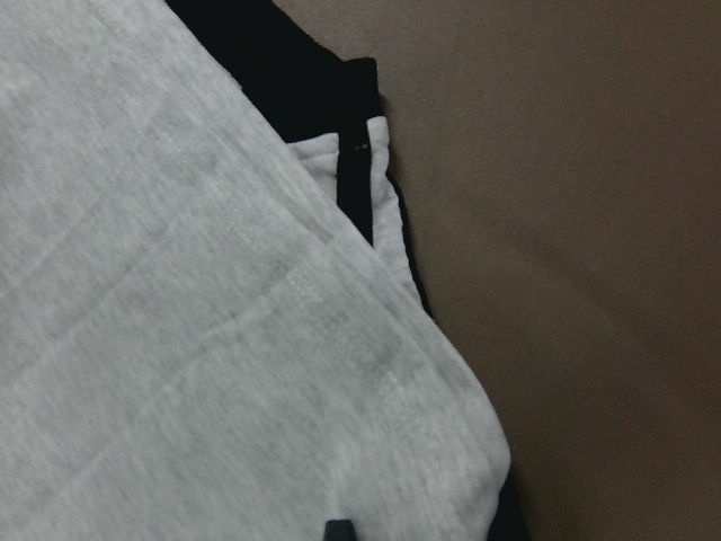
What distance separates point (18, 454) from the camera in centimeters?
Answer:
17.3 centimetres
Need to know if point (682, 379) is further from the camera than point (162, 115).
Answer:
no
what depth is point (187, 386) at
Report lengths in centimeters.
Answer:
16.6 centimetres
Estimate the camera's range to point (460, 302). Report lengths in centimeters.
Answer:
16.2 centimetres
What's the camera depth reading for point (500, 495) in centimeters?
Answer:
15.3 centimetres
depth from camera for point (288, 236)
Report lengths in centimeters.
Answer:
16.6 centimetres
